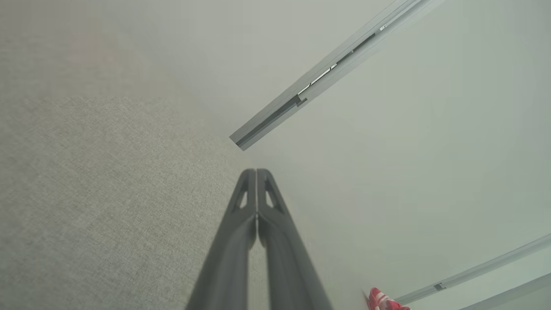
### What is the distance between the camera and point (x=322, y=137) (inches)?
27 in

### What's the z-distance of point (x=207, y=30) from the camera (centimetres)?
55 cm

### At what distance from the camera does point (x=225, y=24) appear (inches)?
21 in

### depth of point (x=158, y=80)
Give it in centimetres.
33 cm

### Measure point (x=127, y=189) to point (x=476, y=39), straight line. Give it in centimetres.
73 cm

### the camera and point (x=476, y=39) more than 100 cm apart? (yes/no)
No

